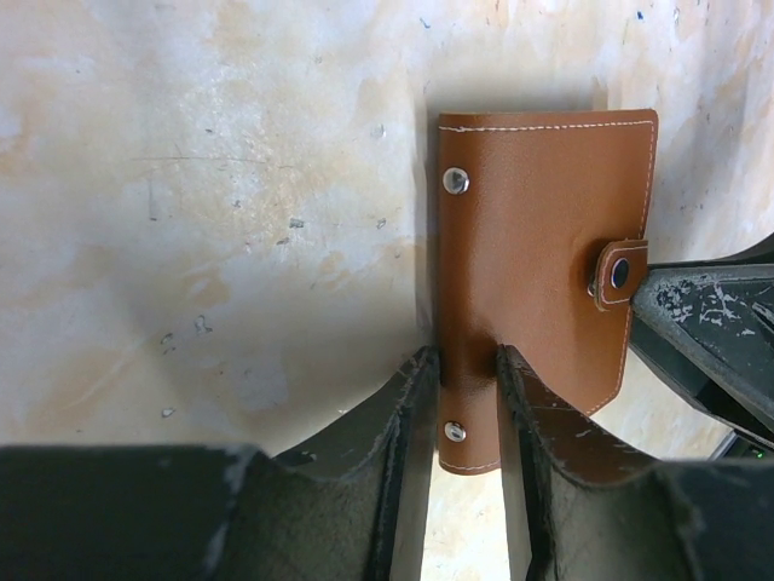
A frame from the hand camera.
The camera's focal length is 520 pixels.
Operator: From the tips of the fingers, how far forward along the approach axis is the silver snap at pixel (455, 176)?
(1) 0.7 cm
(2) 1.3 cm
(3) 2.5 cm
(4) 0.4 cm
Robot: 3
